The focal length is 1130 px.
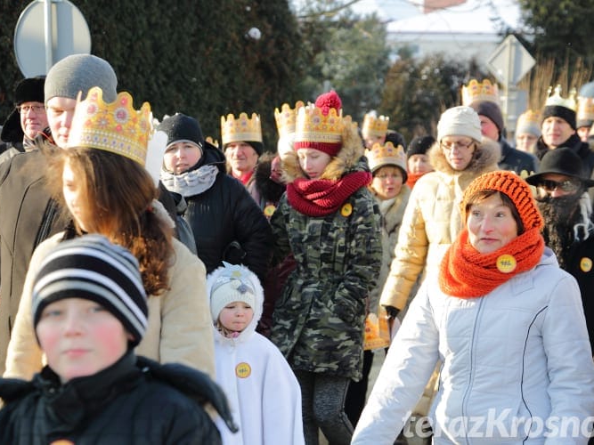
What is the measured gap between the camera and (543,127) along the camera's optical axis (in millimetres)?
10376

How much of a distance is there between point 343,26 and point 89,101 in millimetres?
32580

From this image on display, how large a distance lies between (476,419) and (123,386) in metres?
2.13

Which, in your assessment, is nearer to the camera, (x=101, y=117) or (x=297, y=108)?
(x=101, y=117)

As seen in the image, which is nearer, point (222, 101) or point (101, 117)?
point (101, 117)

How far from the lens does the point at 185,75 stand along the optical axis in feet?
54.5

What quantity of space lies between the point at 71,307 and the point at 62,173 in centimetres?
97

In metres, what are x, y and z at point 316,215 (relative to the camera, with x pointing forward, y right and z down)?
(6.76, 0.12, -0.04)

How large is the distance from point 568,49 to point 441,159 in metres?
31.6

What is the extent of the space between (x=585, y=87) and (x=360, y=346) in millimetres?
17900

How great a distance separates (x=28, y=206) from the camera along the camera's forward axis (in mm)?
4217

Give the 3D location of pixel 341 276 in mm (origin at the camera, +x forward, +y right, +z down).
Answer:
(6763, 267, 324)

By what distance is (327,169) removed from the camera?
6.91m

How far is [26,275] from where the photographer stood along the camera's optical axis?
4.14 meters

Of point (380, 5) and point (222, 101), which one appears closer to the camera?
point (222, 101)

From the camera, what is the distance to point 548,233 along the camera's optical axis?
6.47 m

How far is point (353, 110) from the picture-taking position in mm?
45324

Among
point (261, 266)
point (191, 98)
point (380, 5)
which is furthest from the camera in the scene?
point (380, 5)

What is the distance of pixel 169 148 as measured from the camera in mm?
6793

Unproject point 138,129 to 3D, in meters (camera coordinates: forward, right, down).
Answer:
(3.82, -0.54, -0.32)

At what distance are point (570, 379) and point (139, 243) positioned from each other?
1938mm

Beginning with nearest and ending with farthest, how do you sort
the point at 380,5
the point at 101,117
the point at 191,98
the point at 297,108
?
1. the point at 101,117
2. the point at 297,108
3. the point at 191,98
4. the point at 380,5

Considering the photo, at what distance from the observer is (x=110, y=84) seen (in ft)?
14.9
